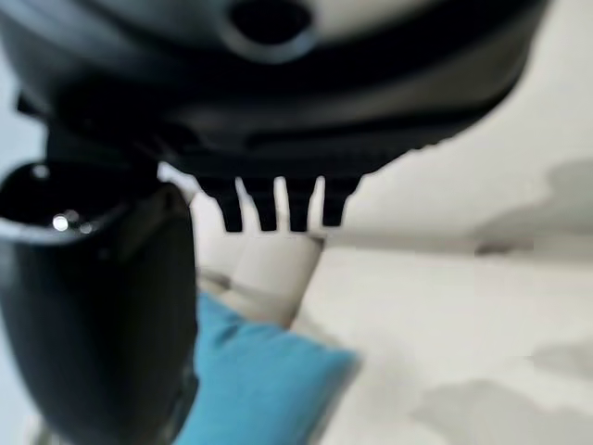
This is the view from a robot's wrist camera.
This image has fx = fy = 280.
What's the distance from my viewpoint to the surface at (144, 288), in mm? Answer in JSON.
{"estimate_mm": 57}
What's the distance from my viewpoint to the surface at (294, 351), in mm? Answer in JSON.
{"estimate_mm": 389}
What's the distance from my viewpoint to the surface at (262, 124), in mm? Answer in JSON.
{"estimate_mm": 57}
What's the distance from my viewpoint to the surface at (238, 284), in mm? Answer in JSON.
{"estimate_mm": 665}
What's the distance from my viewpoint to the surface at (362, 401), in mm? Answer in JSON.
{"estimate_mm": 367}
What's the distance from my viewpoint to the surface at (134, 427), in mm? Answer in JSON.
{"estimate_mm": 66}
